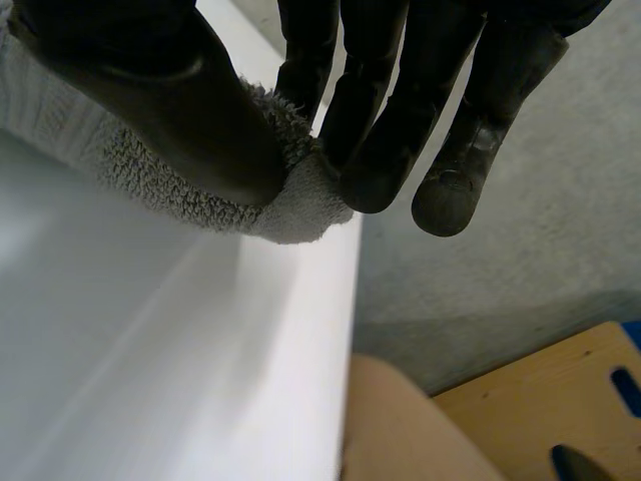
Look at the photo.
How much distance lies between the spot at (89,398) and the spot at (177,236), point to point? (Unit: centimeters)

approx. 9.1 cm

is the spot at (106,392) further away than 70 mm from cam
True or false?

true

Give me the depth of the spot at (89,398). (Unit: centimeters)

approx. 14.6 cm

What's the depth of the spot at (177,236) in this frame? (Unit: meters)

approx. 0.214 m

